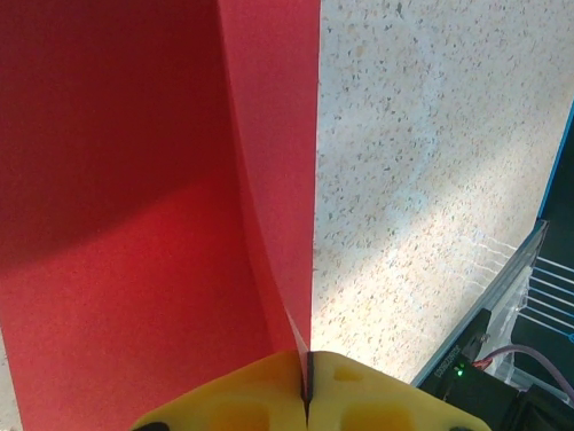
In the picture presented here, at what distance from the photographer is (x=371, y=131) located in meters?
0.182

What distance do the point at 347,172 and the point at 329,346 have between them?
0.312 ft

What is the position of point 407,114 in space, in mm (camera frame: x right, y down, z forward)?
(55, -46, 200)

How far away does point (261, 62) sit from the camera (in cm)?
12.6

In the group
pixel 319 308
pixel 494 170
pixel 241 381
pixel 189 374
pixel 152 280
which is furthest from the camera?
pixel 494 170

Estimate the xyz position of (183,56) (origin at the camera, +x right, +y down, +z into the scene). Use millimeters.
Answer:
(-25, -38, 107)

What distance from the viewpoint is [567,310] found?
2.122 ft

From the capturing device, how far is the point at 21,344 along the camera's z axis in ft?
0.335

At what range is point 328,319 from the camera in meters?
0.213

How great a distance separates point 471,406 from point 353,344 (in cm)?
21.6

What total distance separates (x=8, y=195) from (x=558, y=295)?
731 millimetres

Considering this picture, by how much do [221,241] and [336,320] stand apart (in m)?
0.103

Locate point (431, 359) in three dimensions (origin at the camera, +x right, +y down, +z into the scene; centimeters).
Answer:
(13.0, 12.9, 39.7)

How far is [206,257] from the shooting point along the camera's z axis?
0.443 feet

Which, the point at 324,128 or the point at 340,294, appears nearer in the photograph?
the point at 324,128

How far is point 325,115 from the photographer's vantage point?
156 mm

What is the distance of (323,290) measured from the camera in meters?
0.200

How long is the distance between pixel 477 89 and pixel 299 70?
0.159 m

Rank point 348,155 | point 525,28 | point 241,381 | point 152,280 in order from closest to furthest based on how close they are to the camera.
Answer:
point 241,381
point 152,280
point 348,155
point 525,28

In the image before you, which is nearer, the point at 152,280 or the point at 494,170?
the point at 152,280

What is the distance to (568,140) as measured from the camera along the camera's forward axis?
0.540 m

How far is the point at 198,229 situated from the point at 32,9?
2.62 inches
